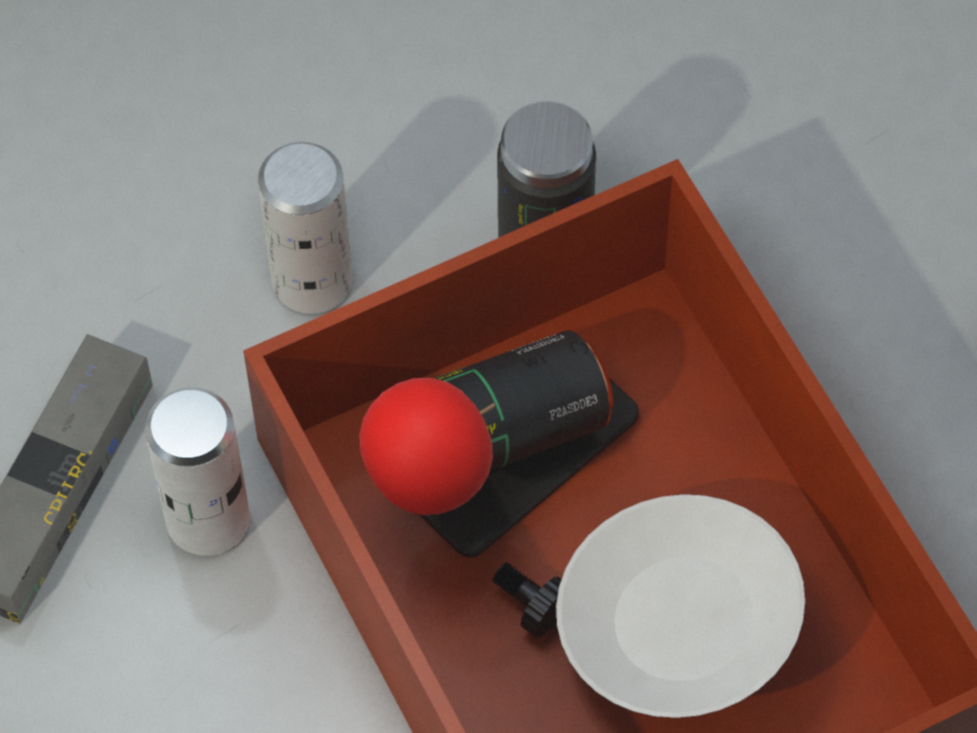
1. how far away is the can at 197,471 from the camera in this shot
1.89 m.
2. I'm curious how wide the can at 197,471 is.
0.05 m.
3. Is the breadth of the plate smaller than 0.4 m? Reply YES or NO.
YES.
